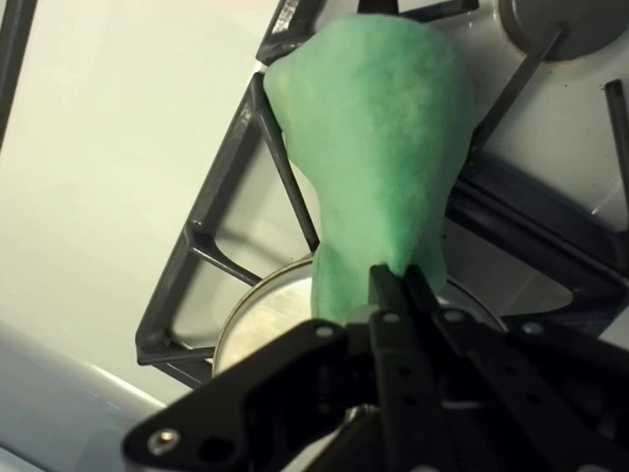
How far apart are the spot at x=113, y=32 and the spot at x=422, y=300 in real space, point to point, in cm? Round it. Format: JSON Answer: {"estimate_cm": 26}
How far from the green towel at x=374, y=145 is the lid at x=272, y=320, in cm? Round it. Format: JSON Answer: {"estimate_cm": 10}
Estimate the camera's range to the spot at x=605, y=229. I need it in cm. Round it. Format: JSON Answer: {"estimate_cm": 28}
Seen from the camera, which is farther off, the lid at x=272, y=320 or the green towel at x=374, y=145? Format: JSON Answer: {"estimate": "lid"}
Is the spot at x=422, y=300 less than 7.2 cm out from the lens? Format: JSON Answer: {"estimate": false}
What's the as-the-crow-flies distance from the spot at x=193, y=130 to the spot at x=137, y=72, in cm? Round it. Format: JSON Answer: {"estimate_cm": 5}
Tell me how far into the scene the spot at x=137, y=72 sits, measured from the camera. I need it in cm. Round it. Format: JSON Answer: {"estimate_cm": 30}
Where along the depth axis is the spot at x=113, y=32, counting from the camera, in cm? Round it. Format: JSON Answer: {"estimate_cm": 30}
